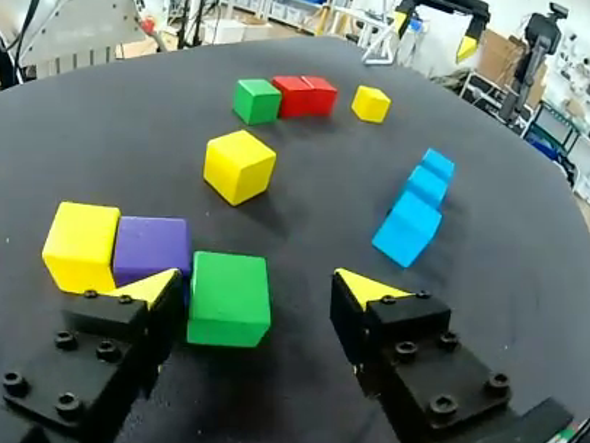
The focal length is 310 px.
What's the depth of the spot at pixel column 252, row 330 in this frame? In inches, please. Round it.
The spot at pixel column 252, row 330 sits about 4 in away.
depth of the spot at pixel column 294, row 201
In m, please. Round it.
About 0.20 m from the camera.
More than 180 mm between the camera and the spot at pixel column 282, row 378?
No
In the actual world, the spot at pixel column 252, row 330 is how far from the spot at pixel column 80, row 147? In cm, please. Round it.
approx 17 cm
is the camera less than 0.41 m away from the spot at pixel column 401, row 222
Yes
